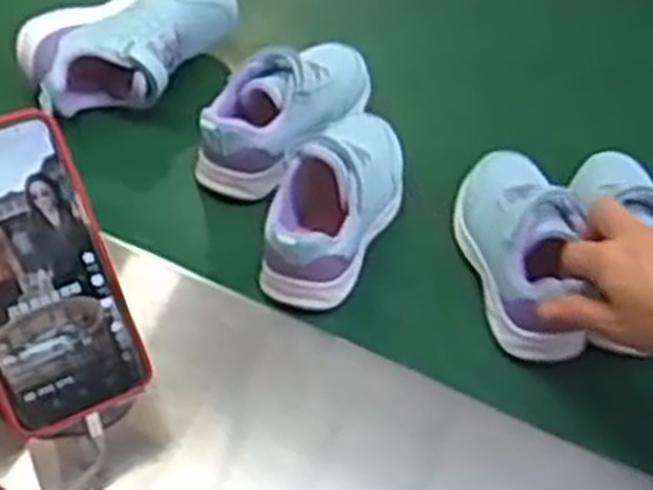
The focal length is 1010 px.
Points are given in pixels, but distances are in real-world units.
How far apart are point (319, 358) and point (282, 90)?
0.22m

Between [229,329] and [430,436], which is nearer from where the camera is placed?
[430,436]

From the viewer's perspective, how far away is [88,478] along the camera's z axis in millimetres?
562

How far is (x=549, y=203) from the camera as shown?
65.7 cm

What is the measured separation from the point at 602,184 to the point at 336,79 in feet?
0.72

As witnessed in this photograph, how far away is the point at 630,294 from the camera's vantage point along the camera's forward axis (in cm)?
56.4

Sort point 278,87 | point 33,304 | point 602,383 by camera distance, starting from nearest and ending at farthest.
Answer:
1. point 33,304
2. point 602,383
3. point 278,87

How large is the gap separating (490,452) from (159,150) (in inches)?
14.27

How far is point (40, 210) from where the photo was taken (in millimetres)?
547

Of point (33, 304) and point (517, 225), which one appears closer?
point (33, 304)

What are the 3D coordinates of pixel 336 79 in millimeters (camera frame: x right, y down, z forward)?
(9, -127, 788)

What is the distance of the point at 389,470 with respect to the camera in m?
0.58

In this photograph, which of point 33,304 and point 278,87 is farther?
point 278,87

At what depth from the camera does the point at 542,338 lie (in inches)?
25.43

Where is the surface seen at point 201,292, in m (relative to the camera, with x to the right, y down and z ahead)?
(-0.080, 0.031, 0.660)

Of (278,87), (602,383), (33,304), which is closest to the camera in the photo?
(33,304)

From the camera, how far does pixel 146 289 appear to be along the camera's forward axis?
66.5 cm

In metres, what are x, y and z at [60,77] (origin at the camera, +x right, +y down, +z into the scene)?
(-0.194, -0.123, 0.770)

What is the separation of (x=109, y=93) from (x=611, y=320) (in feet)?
1.45

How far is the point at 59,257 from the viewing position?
0.55 meters

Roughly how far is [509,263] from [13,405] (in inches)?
12.29

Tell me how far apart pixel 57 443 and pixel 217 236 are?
0.688 ft

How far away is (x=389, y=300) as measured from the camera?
0.69m
